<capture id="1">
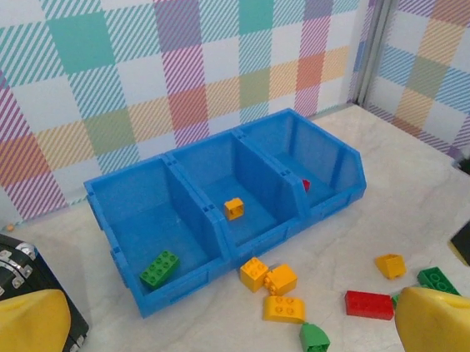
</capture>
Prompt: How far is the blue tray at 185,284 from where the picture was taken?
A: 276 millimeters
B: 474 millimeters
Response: B

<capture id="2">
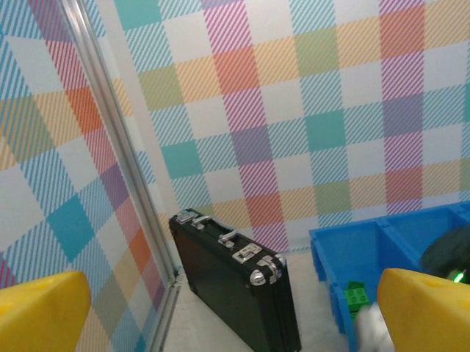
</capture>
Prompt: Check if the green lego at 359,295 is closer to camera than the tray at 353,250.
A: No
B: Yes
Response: B

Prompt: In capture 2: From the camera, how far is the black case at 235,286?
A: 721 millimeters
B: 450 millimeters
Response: B

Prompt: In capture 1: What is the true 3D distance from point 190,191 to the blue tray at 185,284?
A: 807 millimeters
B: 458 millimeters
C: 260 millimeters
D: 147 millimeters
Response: D

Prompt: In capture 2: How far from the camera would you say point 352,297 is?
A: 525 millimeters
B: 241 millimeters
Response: A

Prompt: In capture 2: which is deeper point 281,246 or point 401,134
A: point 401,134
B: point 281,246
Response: B

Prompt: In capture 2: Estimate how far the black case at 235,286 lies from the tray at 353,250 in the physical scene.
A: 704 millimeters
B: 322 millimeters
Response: B

